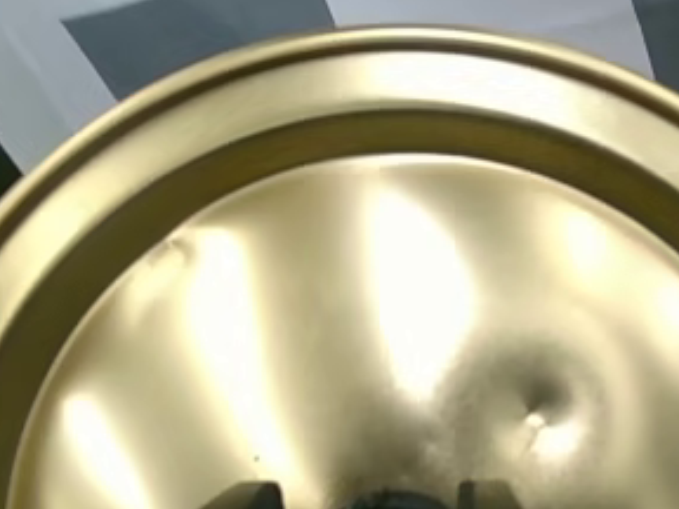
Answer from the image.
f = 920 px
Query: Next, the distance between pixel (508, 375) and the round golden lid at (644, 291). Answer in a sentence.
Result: The round golden lid at (644, 291) lies at a distance from pixel (508, 375) of about 2.7 cm.
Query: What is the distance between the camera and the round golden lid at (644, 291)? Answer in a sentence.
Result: The distance between the camera and the round golden lid at (644, 291) comes out to 15.1 cm.
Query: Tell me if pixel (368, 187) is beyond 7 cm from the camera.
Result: yes
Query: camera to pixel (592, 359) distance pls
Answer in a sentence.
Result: The z-distance from the camera to pixel (592, 359) is 15.1 cm.
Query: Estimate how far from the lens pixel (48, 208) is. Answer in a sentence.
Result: The range from the camera to pixel (48, 208) is 16.4 cm.
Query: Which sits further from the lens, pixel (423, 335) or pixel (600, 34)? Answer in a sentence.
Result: Comparing how far pixel (600, 34) and pixel (423, 335) are from the camera, the farther is pixel (600, 34).
